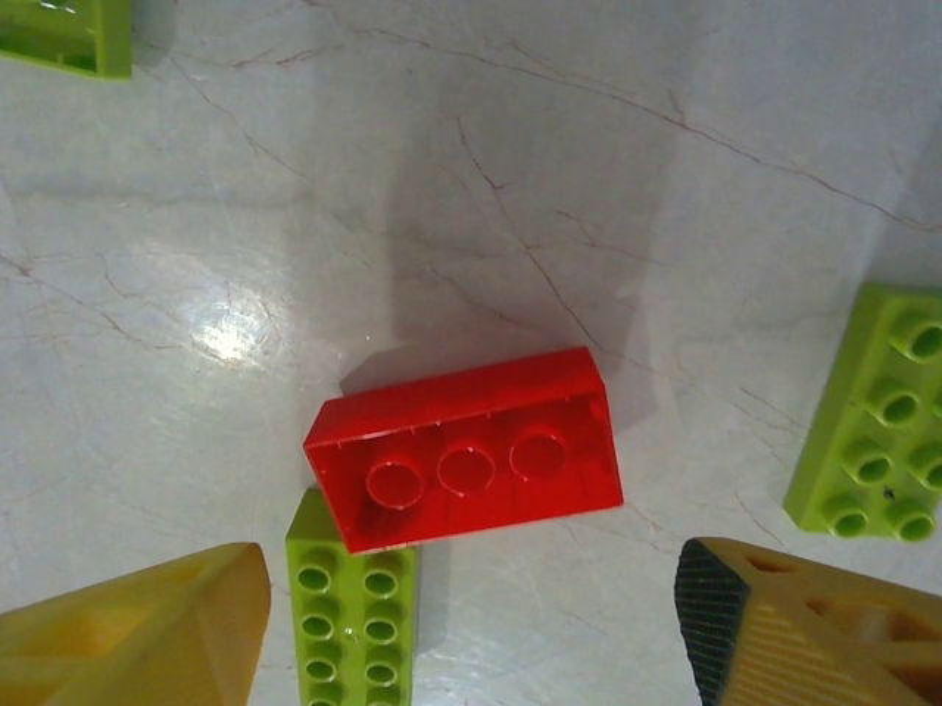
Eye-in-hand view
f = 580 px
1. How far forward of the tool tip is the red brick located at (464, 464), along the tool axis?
3.4 centimetres
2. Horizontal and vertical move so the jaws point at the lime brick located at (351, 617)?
Left: 3.1 centimetres, down: 5.3 centimetres
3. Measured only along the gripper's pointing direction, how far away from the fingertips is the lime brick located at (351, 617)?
3.5 centimetres
